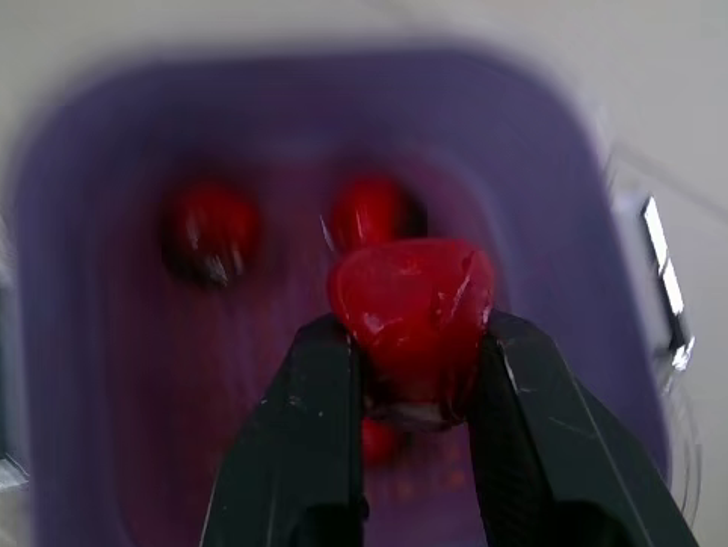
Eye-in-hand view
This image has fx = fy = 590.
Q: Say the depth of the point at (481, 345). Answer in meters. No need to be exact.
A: Approximately 0.08 m.
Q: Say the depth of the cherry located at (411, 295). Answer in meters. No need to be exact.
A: Approximately 0.08 m.
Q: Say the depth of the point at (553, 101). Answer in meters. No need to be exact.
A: Approximately 0.18 m.
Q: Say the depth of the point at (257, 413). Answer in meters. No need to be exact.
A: Approximately 0.07 m.
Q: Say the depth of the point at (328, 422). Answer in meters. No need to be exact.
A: Approximately 0.06 m.
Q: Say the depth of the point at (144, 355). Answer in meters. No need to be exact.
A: Approximately 0.18 m.
